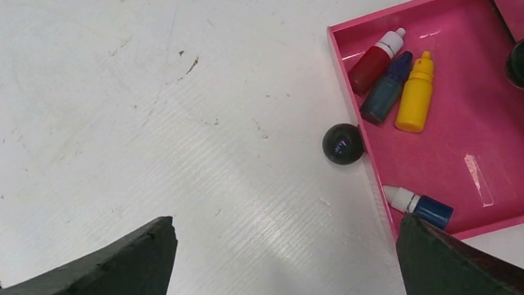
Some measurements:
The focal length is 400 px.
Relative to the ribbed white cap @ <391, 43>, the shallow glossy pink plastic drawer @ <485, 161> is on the right in the image.
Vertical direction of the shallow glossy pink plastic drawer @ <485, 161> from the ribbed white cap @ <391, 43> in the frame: down
